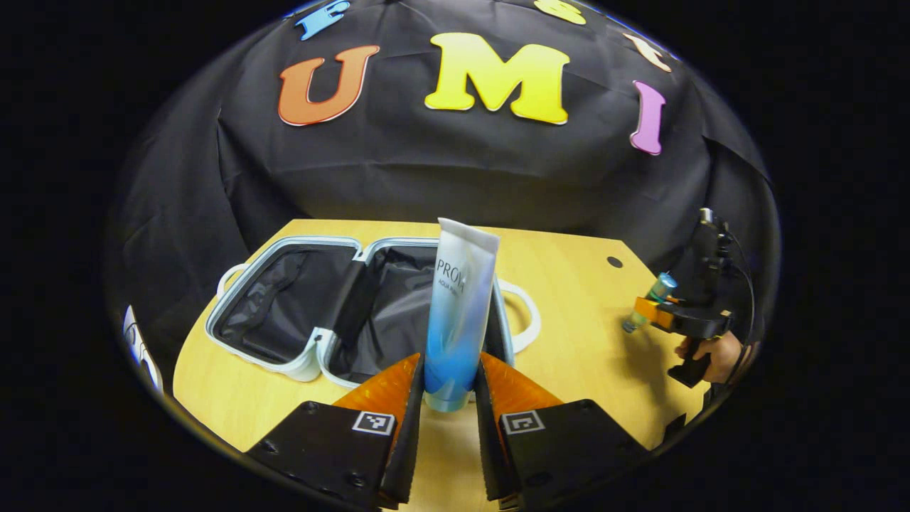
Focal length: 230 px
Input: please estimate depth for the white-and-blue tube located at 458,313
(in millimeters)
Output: 108
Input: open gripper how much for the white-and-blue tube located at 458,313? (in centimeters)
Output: 3.1
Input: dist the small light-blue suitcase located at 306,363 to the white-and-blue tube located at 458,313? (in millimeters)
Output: 230
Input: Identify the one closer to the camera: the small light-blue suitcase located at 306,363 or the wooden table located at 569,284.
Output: small light-blue suitcase
